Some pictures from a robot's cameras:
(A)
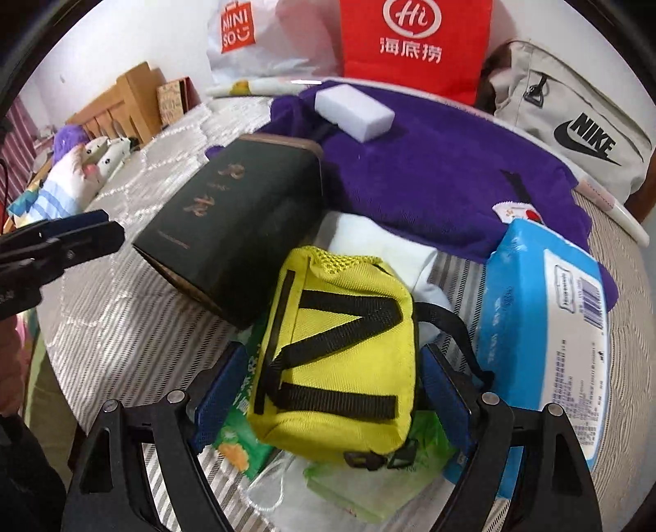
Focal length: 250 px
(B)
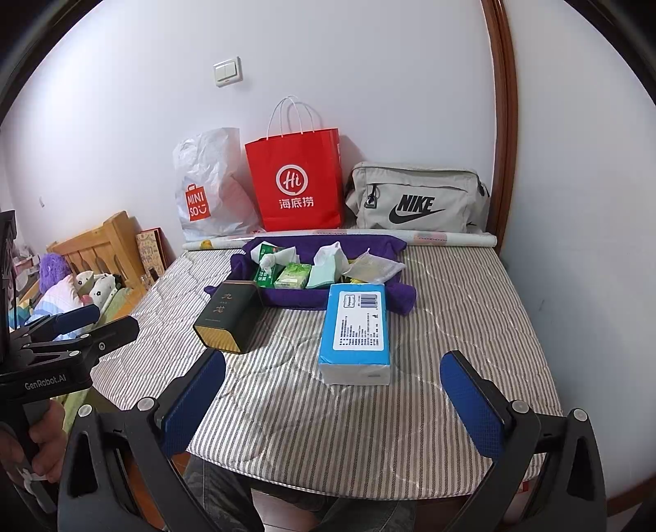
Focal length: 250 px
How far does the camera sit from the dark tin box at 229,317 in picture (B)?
0.368 m
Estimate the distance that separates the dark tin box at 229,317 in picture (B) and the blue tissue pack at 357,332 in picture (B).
0.199 m
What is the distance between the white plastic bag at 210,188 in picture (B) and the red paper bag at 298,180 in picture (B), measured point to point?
0.239 m
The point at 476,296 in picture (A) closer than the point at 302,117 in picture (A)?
Yep
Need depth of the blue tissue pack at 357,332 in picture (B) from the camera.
0.329 m
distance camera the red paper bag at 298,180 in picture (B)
0.607 m
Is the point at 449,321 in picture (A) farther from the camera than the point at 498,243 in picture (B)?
Nope
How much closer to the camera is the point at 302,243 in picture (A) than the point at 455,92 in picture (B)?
0.325 m
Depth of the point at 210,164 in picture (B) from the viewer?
0.566 m
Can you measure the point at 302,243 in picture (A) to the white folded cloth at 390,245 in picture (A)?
0.064 m
